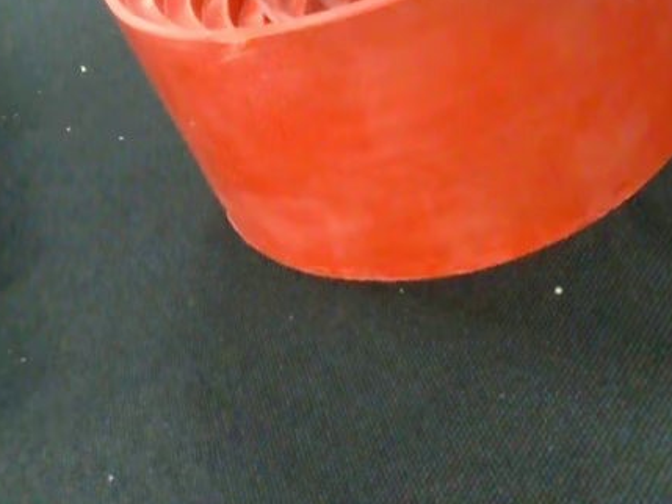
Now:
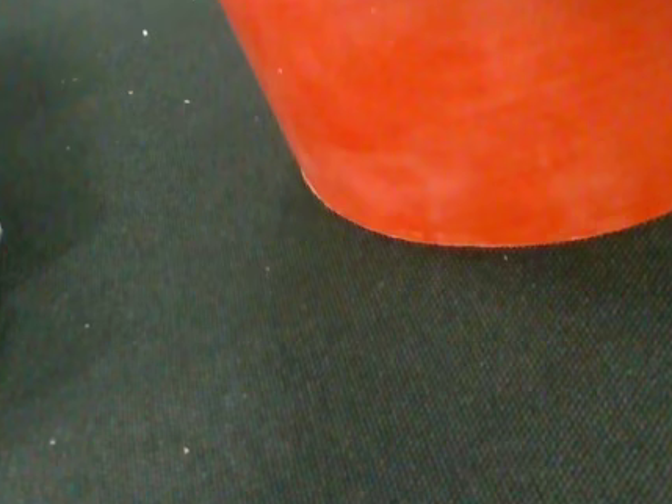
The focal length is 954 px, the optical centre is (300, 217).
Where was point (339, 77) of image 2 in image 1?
[241, 132]
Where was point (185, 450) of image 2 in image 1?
[110, 477]
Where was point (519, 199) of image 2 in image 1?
[409, 238]
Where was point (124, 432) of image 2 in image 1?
[55, 461]
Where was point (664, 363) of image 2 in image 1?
[533, 387]
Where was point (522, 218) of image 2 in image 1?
[413, 255]
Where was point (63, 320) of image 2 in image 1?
[0, 353]
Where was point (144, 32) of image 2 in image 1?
[83, 67]
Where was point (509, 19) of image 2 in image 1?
[384, 85]
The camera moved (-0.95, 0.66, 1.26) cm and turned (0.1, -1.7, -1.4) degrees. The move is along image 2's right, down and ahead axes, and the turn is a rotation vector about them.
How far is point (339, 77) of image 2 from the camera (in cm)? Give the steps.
In image 1: (241, 132)
Lens distortion: small
With the camera's turn undone = (241, 132) rotated by (-0.1, 1.7, 1.4) degrees = (271, 133)
Disparity in x = 271 - 339 = -68 px
Pixels from centre = 271 - 300 = -29 px
Depth = (focal length * move right - pixels from centre * move ahead) / disparity = (954 * (-0.95) - (-29) * 1.26) / (-68) = (-906.3 - (-36.54)) / (-68) = -869.76 / (-68) = 12.8 cm
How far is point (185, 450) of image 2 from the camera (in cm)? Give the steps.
In image 1: (110, 477)
Lens distortion: small
With the camera's turn undone = (110, 477) rotated by (-0.1, 1.7, 1.4) degrees = (133, 473)
Disparity in x = 133 - 185 = -52 px
Pixels from centre = 133 - 300 = -167 px
Depth = (focal length * move right - pixels from centre * move ahead) / disparity = (954 * (-0.95) - (-167) * 1.26) / (-52) = (-906.3 - (-210.42)) / (-52) = -695.88 / (-52) = 13.4 cm
